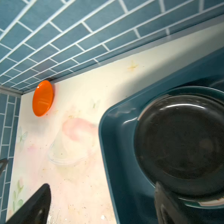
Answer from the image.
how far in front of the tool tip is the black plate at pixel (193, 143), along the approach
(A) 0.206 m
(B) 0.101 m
(B) 0.101 m
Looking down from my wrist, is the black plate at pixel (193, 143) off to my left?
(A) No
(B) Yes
(A) No
